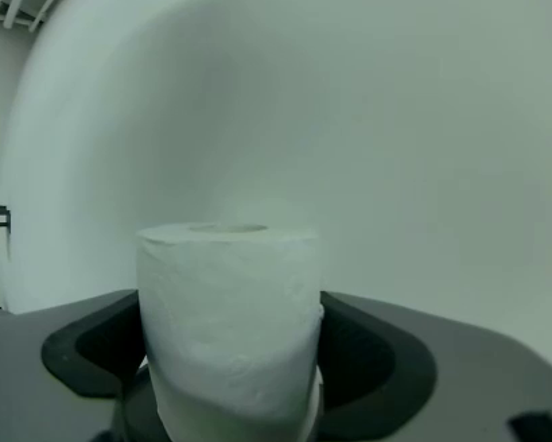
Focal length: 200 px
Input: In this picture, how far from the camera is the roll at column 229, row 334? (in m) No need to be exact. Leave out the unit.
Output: 0.05
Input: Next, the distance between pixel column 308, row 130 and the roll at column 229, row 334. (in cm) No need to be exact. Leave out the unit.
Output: 12
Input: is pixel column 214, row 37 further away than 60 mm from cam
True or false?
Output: true
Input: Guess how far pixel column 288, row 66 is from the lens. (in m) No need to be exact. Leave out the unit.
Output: 0.12
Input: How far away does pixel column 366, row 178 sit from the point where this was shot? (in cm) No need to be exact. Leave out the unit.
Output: 12
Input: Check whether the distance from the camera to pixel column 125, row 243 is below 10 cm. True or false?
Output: false
